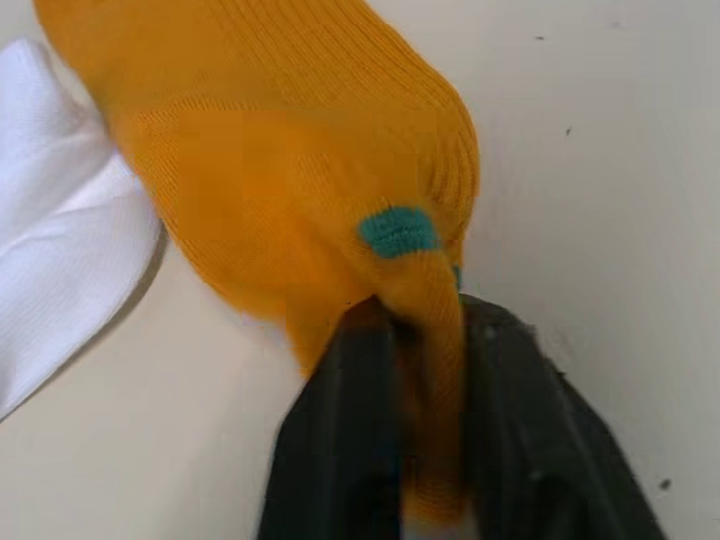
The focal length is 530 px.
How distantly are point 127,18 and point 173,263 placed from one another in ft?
0.272

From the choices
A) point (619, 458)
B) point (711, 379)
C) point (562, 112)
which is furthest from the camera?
point (562, 112)

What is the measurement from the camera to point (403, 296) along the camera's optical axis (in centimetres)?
8.0

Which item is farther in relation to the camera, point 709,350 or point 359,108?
point 359,108

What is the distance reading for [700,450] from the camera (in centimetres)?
8.3

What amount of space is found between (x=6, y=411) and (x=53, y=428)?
13 mm

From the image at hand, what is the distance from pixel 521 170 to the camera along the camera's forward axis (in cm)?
11.0

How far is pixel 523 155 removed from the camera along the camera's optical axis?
112 mm

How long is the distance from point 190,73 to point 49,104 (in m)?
0.034

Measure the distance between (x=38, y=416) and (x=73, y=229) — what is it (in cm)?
4.1

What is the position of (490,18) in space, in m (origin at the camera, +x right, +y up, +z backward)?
(0.033, 0.064, -0.133)

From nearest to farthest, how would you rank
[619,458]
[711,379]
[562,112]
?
[619,458] → [711,379] → [562,112]

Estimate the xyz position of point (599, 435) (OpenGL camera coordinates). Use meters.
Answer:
(0.029, -0.020, -0.064)

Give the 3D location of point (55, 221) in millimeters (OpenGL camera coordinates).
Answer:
(-70, 11, -125)

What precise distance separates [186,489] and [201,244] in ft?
0.157

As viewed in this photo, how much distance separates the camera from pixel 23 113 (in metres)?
0.125

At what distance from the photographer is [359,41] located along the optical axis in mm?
131

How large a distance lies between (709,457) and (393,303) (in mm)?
55

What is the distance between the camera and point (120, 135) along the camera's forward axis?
0.439 ft

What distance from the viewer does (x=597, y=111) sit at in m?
0.113

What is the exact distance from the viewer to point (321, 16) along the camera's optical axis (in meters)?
0.137

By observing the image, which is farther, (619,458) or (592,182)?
(592,182)
